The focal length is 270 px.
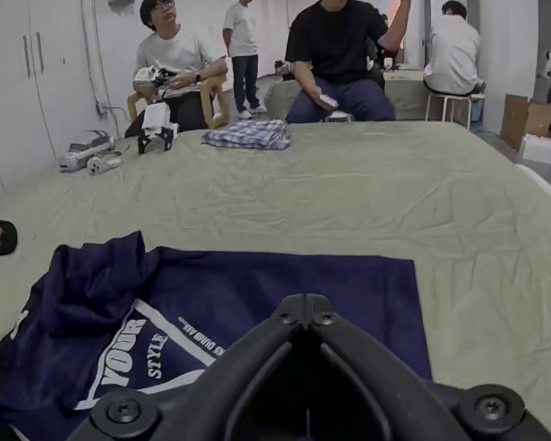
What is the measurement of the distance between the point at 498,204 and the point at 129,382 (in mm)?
678

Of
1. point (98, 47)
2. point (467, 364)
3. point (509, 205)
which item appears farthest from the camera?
point (98, 47)

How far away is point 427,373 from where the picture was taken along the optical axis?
8.76 inches

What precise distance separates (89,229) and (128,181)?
24.5 cm

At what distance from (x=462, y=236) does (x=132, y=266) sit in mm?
507

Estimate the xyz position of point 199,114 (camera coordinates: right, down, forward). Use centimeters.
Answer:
(-41.0, -53.8, 128.5)

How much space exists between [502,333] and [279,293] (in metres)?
0.291

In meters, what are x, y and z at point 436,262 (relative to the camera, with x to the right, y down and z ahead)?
(0.233, 0.069, 0.343)

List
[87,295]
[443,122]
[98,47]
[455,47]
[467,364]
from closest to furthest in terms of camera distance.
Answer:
[467,364] → [87,295] → [443,122] → [455,47] → [98,47]

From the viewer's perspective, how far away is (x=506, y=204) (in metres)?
0.406

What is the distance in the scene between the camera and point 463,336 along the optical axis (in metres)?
0.242

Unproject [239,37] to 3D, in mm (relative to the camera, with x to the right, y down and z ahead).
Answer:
(-478, -2101, 2602)

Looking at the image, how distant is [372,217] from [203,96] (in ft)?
3.780

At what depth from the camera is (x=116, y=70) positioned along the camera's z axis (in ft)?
5.848

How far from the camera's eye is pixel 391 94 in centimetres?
213.4

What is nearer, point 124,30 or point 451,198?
point 451,198

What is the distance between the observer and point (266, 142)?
2.646 ft

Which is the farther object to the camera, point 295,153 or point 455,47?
point 455,47

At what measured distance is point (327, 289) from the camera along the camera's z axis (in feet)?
1.128

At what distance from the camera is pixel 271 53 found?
7.601 metres

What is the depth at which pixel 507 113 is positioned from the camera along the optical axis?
1.722 meters

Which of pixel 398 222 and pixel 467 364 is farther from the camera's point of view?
pixel 398 222

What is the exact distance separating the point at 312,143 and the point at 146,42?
4.169 feet
